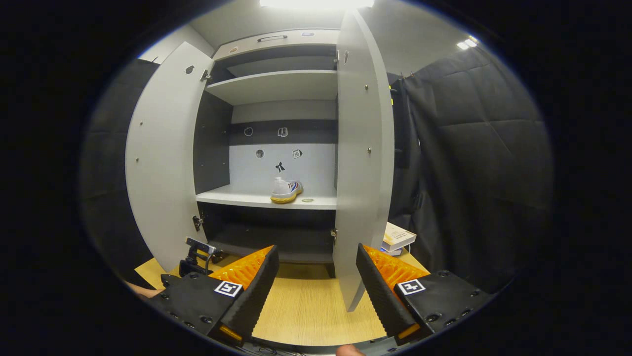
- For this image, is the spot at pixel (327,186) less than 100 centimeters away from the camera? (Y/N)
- Y
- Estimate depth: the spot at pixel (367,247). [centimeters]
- 13 centimeters
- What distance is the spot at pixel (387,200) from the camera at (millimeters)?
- 156 millimeters
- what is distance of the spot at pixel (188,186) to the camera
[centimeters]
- 37 centimeters
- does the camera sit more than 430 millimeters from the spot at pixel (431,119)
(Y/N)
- Y
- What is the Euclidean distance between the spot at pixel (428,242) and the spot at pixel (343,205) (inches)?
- 36 inches
